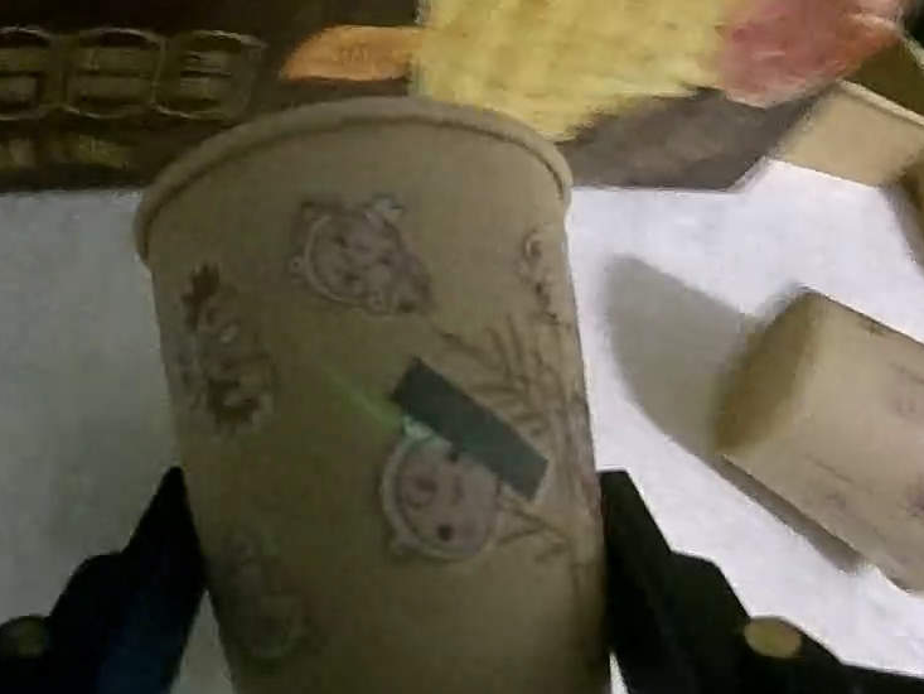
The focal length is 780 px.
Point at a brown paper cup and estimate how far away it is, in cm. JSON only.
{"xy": [391, 434], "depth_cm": 8.7}
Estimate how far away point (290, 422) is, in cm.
9.0
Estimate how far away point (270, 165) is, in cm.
9.6
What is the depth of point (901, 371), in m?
0.18
